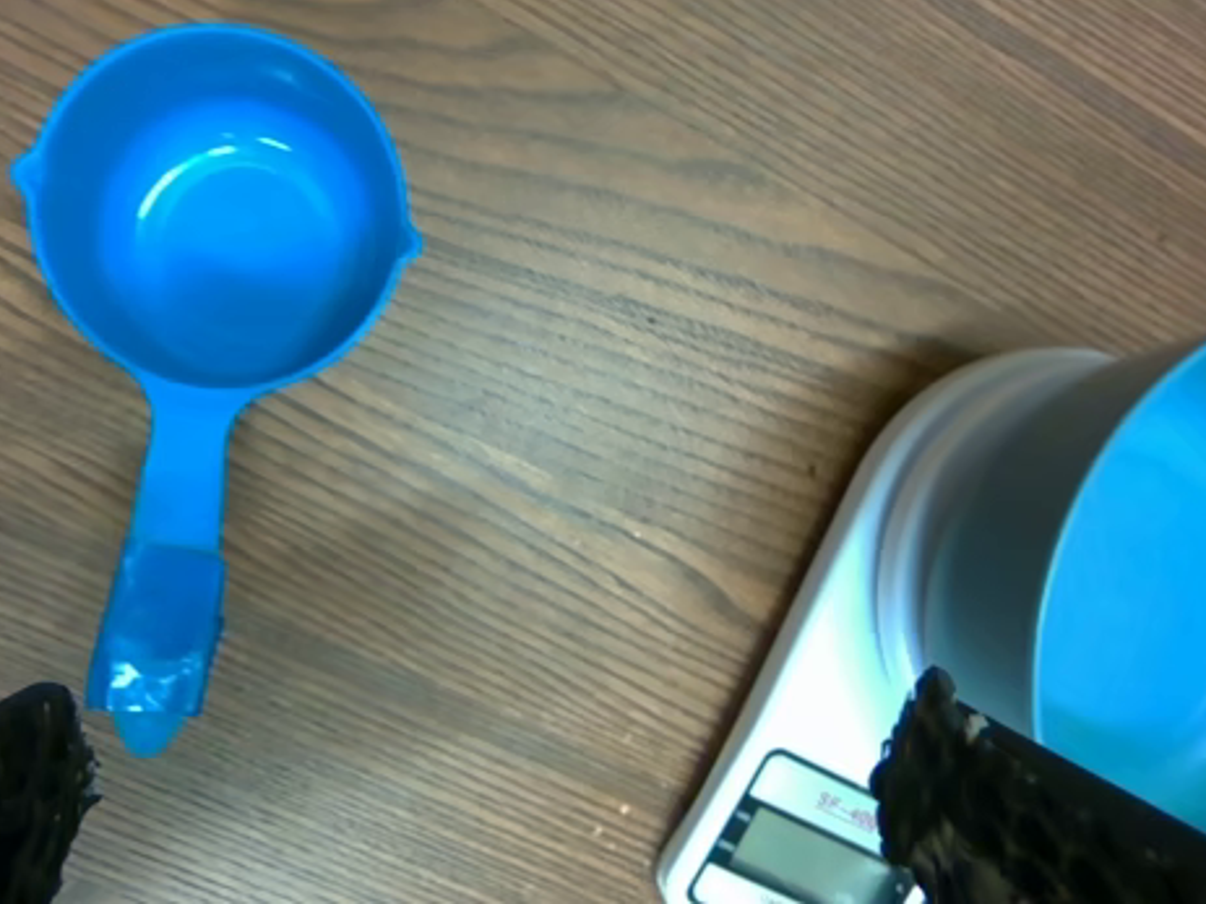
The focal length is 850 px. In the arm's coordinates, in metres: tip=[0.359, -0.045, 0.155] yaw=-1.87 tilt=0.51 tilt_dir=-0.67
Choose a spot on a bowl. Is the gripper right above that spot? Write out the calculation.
Bowl: at (1204, 566)
Spot straight below the gripper: (393, 556)
Gap right in the image ≈ 0.250 m
Gap up in the image ≈ -0.002 m
Image right, in the arm's axes = (cos(yaw), sin(yaw)) = (cos(-1.87), sin(-1.87)) = (-0.295, -0.956)
Image up, in the arm's axes = (-sin(yaw), cos(yaw)) = (0.956, -0.295)
Move = gap right × image right + gap up × image up = 0.250 × (-0.295, -0.956) + (-0.002) × (0.956, -0.295) = (-0.076, -0.238) m
Target = tip + move = (0.359, -0.045) + (-0.076, -0.238) = (0.283, -0.283) m
Length of the move = √((-0.076)² + (-0.238)²) = 0.250 m
Lined up (within 0.02 m)? 0.250 ≥ 0.02, so no
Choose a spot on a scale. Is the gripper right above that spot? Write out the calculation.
Scale: at (813, 806)
Spot straight below the gripper: (393, 556)
Gap right in the image ≈ 0.127 m
Gap up in the image ≈ -0.076 m
Image right, in the arm's axes = (cos(yaw), sin(yaw)) = (cos(-1.87), sin(-1.87)) = (-0.295, -0.956)
Image up, in the arm's axes = (-sin(yaw), cos(yaw)) = (0.956, -0.295)
Move = gap right × image right + gap up × image up = 0.127 × (-0.295, -0.956) + (-0.076) × (0.956, -0.295) = (-0.110, -0.099) m
Target = tip + move = (0.359, -0.045) + (-0.110, -0.099) = (0.249, -0.144) m
Length of the move = √((-0.110)² + (-0.099)²) = 0.148 m
Lined up (within 0.02 m)? 0.148 ≥ 0.02, so no
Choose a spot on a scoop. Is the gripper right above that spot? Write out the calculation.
Scoop: at (209, 214)
Spot straight below the gripper: (393, 556)
Gap right in the image ≈ -0.054 m
Gap up in the image ≈ 0.100 m
Image right, in the arm's axes = (cos(yaw), sin(yaw)) = (cos(-1.87), sin(-1.87)) = (-0.295, -0.956)
Image up, in the arm's axes = (-sin(yaw), cos(yaw)) = (0.956, -0.295)
Move = gap right × image right + gap up × image up = -0.054 × (-0.295, -0.956) + 0.100 × (0.956, -0.295) = (0.112, 0.022) m
Target = tip + move = (0.359, -0.045) + (0.112, 0.022) = (0.471, -0.023) m
Length of the move = √(0.112² + 0.022²) = 0.114 m
Lined up (within 0.02 m)? 0.114 ≥ 0.02, so no
